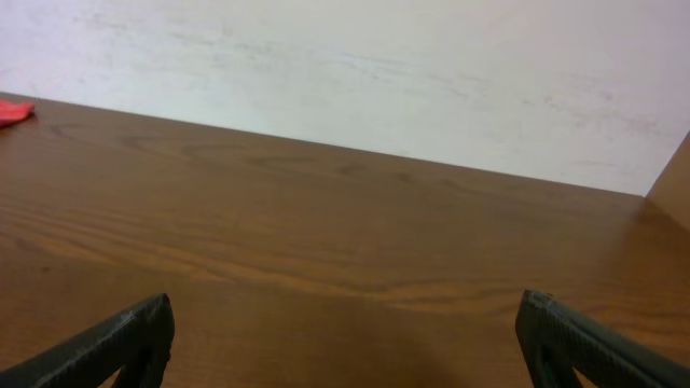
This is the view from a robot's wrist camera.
The camera depth at pixel column 346, row 175 is 53.0 cm.
The camera depth at the white wall seen at column 376, row 65 is 55.4 cm.
The camera depth at pixel column 232, row 139 is 58.0 cm.
The camera depth at pixel column 339, row 279 is 34.0 cm.
